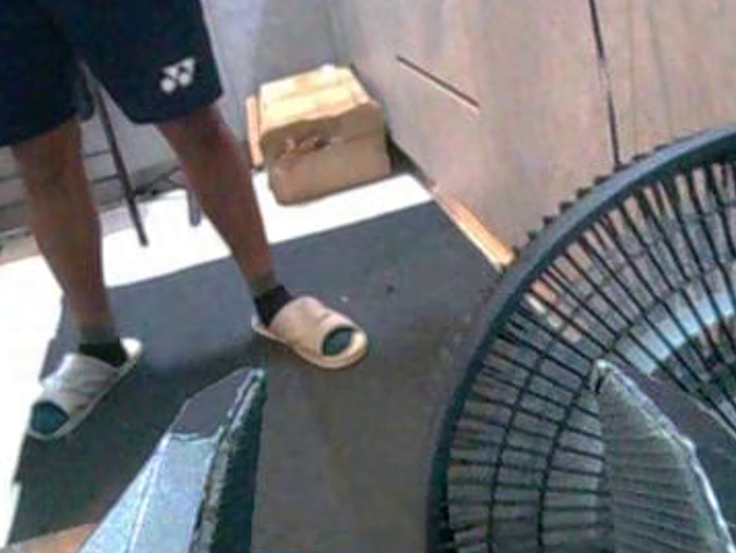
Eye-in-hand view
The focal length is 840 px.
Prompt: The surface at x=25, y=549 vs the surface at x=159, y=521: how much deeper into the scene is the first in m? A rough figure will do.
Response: 1.0 meters.

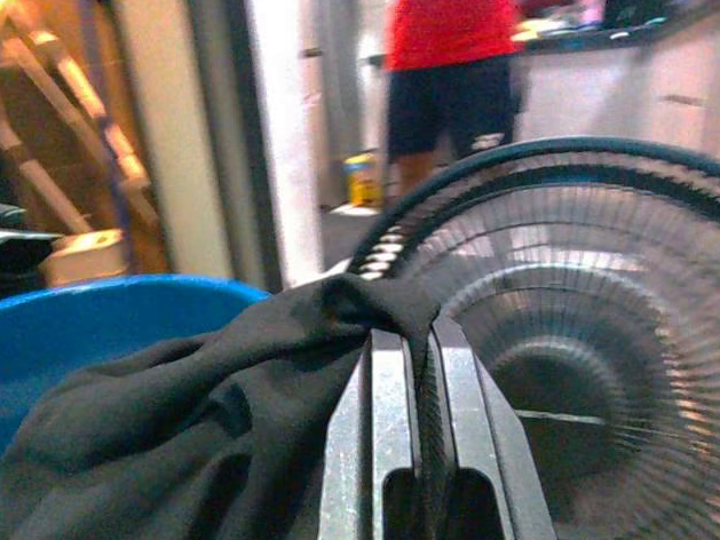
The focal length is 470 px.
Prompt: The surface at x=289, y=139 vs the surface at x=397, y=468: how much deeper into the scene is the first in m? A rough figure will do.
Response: 1.2 meters.

